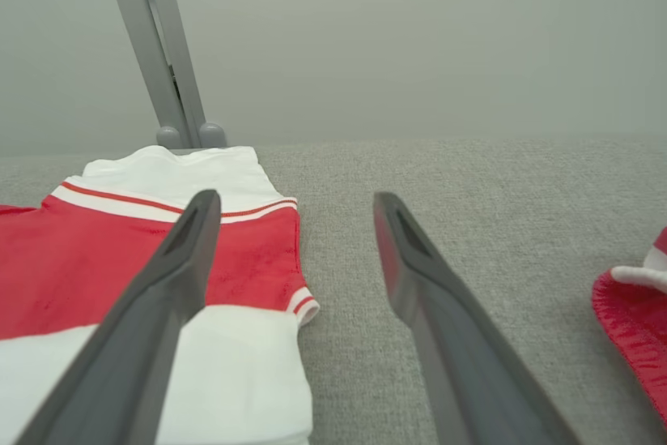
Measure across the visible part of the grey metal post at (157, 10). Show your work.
True size ≈ 7.8 cm
Endpoints: (123, 21), (176, 5)
Size in pixels = sqrt((176 - 123)^2 + (21 - 5)^2) = 55 px
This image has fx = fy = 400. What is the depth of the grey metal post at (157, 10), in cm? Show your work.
Distance = focal length * true size / size in pixels = 400 * 7.8 / 55 = 56.7 cm
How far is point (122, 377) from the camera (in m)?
0.063
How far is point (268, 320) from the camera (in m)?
0.155
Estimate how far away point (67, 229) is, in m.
0.234
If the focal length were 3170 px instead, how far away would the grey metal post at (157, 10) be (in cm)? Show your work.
Distance = focal length * true size / size in pixels = 3170 * 7.8 / 55 = 449.6 cm
